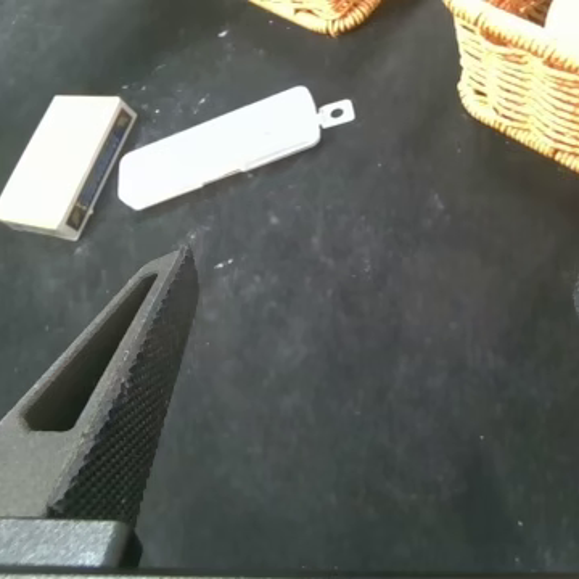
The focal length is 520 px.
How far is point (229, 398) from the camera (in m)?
0.250
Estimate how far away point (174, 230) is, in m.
0.302
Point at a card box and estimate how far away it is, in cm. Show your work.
Location: (61, 164)
Edge pixels: (32, 231), (99, 97)
Apparent span = √((99 − 32)² + (231 − 97)²) = 150 px
Physical span ≈ 9.9 cm
Depth = focal length × physical span / apparent span = 520 × 9.9 / 150 = 34.3 cm
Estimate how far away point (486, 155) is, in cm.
25.5
